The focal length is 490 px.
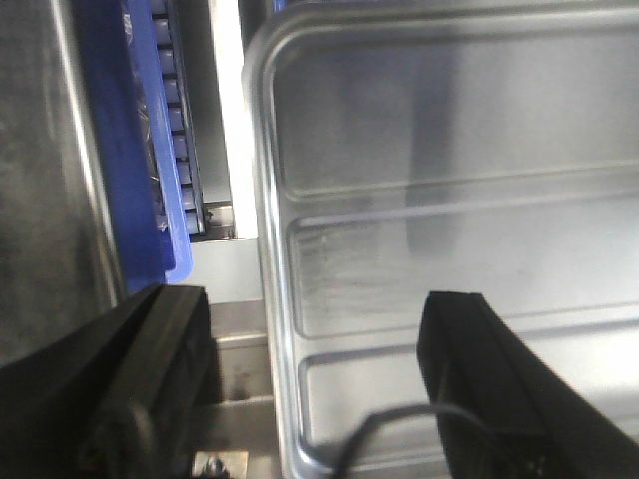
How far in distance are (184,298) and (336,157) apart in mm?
56

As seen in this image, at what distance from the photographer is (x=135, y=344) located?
92mm

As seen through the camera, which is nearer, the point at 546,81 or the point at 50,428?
the point at 50,428

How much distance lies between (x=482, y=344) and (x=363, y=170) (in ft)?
0.198

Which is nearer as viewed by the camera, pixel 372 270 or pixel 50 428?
pixel 50 428

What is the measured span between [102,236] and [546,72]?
0.421 feet

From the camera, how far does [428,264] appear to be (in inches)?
5.87

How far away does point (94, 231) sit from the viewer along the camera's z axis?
5.23 inches

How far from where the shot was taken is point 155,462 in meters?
0.079

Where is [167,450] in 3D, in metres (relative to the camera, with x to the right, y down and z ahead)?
(-0.025, 0.040, 0.085)

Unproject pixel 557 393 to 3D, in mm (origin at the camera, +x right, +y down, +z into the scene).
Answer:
(39, 28, 78)

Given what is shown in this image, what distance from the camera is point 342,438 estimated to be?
156 mm

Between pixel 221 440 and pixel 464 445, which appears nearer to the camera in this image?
pixel 464 445

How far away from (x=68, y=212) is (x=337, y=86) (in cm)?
7.8

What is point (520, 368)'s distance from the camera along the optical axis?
0.085 metres

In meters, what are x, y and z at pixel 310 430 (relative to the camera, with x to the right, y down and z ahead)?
(0.000, 0.067, 0.154)

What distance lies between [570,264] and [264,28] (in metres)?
0.115

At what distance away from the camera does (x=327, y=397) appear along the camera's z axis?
0.154 m

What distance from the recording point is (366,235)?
0.472 feet

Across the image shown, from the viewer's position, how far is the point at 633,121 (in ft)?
0.467
